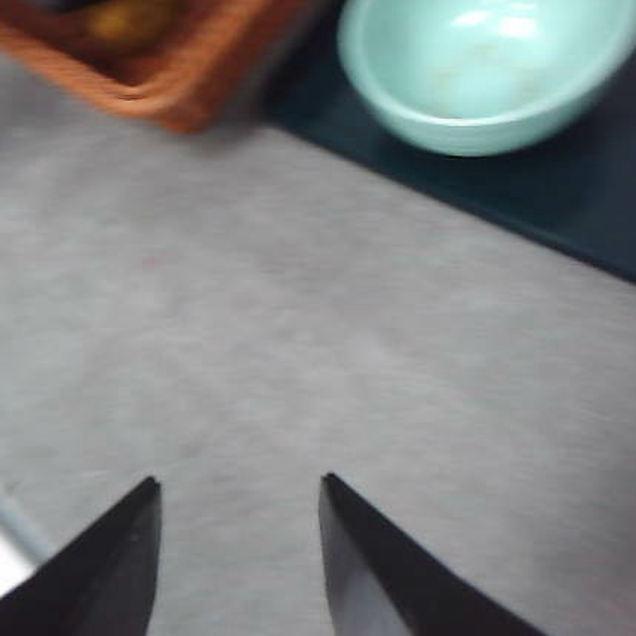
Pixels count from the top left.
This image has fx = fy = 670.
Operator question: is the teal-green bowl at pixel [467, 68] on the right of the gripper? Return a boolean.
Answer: True
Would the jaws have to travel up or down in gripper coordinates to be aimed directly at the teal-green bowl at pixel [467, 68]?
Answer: Move up.
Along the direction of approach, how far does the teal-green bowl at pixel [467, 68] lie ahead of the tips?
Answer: About 27.1 centimetres, forward only.
